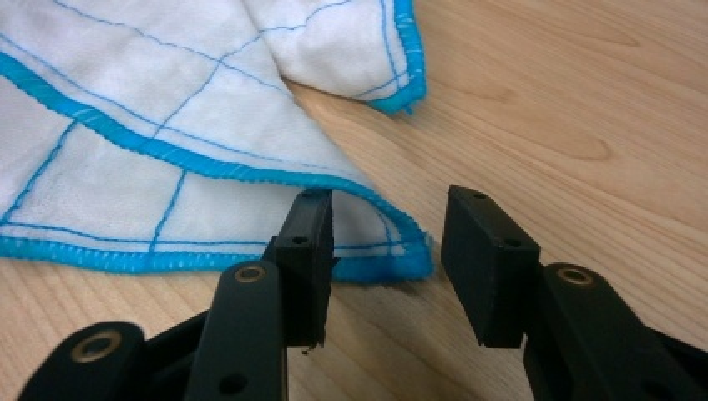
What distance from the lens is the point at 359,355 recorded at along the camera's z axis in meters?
0.101

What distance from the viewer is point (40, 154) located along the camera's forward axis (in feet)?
0.442

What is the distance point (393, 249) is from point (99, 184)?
0.346ft

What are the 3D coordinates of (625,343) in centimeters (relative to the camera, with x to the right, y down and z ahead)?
(3.9, 2.0, 5.2)

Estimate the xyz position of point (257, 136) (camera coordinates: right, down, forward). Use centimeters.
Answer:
(-3.0, -2.1, 11.5)

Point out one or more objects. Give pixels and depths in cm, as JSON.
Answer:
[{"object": "cloth", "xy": [393, 243], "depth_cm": 11.0}]

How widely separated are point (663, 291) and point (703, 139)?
2.55 inches

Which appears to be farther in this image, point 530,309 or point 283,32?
point 283,32

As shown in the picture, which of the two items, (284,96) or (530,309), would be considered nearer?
(530,309)

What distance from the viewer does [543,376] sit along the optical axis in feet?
0.214

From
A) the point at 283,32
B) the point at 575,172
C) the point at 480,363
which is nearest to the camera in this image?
the point at 480,363

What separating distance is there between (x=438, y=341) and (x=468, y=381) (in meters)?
0.012

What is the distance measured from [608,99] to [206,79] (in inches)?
6.18

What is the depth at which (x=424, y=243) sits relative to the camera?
106mm

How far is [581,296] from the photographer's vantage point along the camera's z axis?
61 millimetres

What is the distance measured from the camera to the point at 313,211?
0.273ft

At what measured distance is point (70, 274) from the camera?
11.6 centimetres

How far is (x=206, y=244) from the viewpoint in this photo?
0.116 m
